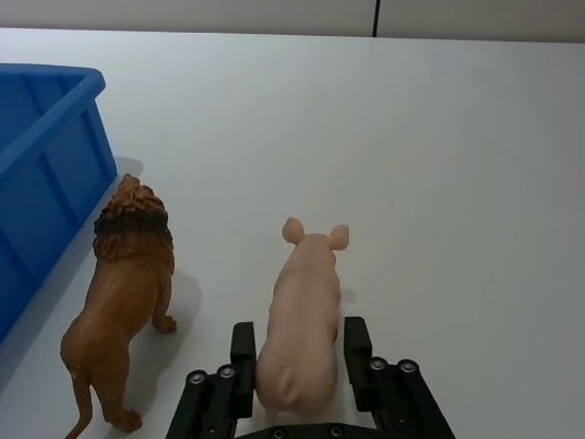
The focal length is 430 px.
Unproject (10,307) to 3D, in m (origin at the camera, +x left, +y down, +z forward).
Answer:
(0.141, 0.044, 0.210)

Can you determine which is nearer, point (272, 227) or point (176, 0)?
point (272, 227)

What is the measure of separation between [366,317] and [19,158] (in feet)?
0.609

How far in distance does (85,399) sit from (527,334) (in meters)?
0.200

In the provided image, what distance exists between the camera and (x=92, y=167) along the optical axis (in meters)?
0.273

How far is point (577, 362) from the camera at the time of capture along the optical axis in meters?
0.199

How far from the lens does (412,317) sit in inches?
8.64

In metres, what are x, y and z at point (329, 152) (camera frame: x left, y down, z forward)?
(-0.028, -0.051, 0.328)

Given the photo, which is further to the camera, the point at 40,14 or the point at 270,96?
the point at 40,14

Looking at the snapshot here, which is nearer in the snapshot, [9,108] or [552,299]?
[552,299]

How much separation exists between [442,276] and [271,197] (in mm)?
121

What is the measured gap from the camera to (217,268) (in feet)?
0.806

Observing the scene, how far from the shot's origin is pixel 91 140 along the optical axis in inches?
10.54

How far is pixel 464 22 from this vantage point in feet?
1.549

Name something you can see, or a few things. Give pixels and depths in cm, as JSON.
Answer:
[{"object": "brown lion", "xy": [124, 301], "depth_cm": 16.9}, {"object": "pink pig", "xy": [307, 312], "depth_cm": 16.4}, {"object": "blue box", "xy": [4, 181], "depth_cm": 19.2}, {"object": "white table", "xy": [486, 181], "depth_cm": 30.0}]

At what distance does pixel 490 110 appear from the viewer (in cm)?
36.9

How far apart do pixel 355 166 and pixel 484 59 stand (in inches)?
9.09

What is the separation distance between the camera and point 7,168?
0.637ft
